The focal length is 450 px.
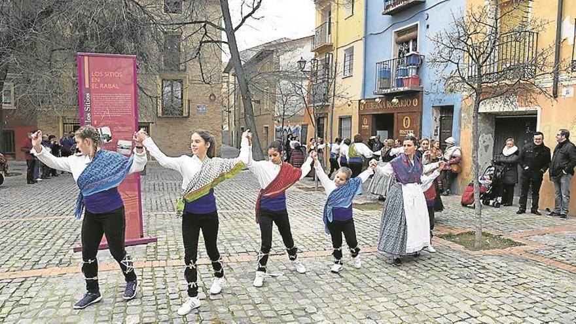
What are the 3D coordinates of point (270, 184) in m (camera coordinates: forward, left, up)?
(5.04, 0.19, -0.25)

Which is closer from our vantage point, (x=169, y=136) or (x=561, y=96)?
(x=561, y=96)

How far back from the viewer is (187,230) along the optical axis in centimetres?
438

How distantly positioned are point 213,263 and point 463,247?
13.5 feet

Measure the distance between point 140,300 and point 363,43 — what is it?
50.9ft

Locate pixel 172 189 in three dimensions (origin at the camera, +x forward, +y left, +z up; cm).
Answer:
(1407, 360, -86)

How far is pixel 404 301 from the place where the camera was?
4.72 meters

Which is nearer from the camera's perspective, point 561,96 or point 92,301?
point 92,301

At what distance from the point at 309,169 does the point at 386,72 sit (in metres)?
11.8

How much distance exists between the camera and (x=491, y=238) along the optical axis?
7445 mm

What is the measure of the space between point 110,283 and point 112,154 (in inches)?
63.5

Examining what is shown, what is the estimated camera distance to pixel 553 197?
10.1 m

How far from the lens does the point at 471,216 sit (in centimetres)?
941

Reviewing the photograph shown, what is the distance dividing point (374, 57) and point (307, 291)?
14000 mm

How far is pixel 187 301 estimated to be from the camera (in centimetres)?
441

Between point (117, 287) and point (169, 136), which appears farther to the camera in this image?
point (169, 136)

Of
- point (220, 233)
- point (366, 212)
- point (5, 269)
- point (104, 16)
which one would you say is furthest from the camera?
point (104, 16)

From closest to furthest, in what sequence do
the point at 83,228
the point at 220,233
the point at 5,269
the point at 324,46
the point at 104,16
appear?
1. the point at 83,228
2. the point at 5,269
3. the point at 220,233
4. the point at 104,16
5. the point at 324,46

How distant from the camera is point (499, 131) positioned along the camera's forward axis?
12320mm

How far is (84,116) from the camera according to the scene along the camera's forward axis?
6270 mm

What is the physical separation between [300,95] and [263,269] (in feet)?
45.6

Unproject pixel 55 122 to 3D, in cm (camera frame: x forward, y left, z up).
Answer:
(2531, 1301, 224)

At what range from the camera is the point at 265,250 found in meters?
5.11
